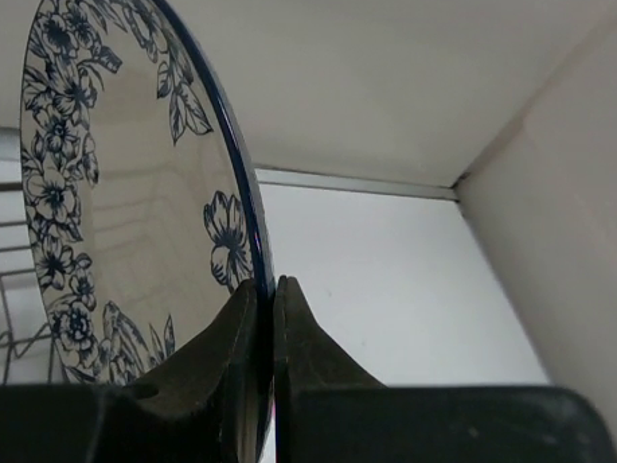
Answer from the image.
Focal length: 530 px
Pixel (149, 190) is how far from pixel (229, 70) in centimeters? 39.0 centimetres
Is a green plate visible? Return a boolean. False
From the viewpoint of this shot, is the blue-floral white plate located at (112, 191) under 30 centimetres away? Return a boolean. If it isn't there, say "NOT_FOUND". True
